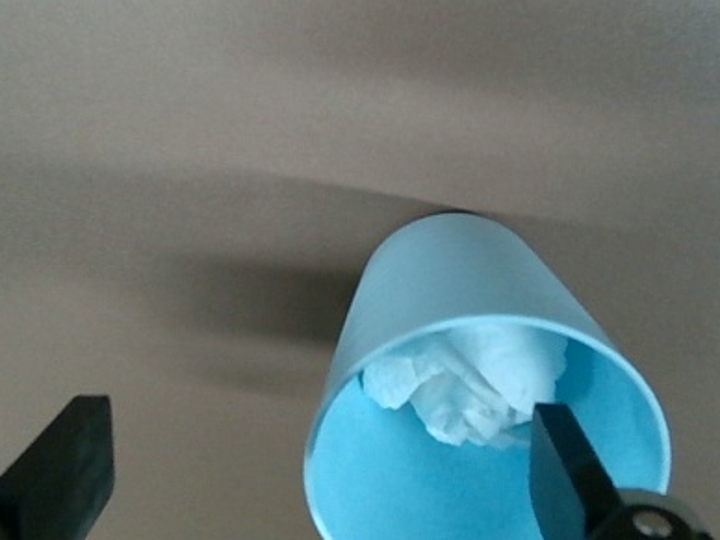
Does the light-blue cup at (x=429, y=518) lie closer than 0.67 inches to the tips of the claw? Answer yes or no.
no
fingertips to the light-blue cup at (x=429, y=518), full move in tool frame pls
1.0 inches to the right, then 1.0 inches down, then 0.5 inches forward
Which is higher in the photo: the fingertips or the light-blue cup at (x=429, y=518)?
the fingertips
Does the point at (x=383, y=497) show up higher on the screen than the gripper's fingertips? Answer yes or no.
no
